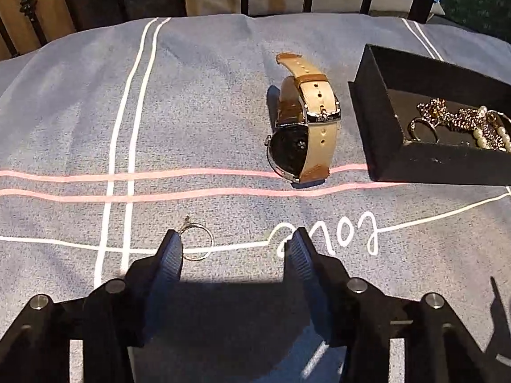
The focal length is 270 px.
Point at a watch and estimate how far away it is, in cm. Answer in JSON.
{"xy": [296, 157], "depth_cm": 16.2}
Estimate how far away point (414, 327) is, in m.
0.059
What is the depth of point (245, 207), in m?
0.146
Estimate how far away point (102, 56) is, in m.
0.219
